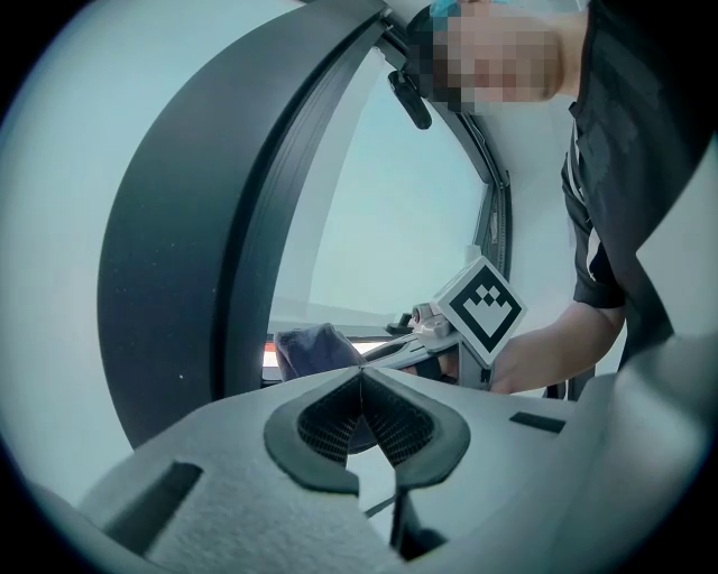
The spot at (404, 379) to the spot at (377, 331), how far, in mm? 367 millimeters
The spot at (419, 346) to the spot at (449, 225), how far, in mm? 582 millimeters
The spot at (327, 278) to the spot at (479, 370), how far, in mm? 305 millimeters
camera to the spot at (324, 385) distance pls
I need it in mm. 81 millimeters
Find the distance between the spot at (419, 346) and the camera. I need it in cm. 14.4 centimeters
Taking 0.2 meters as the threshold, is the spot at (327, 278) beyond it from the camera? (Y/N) Y
